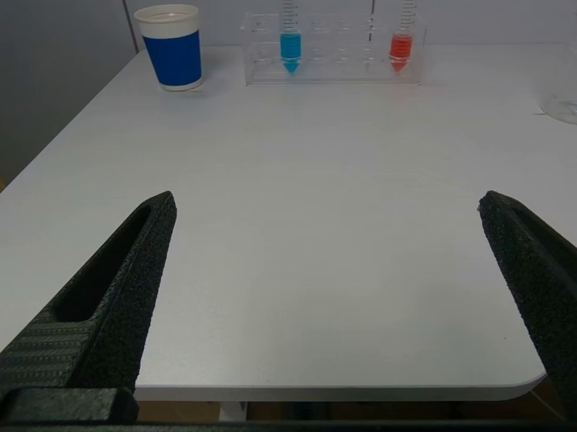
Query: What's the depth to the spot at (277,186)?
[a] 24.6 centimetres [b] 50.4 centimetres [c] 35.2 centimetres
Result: c
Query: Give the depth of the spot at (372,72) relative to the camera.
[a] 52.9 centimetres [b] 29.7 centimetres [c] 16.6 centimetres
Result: a
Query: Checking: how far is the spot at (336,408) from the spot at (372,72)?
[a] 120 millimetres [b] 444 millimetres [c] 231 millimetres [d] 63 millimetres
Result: b
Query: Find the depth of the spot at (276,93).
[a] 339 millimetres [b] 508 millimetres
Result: b
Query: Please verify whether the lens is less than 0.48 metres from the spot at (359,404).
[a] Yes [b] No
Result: a
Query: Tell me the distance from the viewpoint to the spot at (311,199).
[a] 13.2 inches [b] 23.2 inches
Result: a
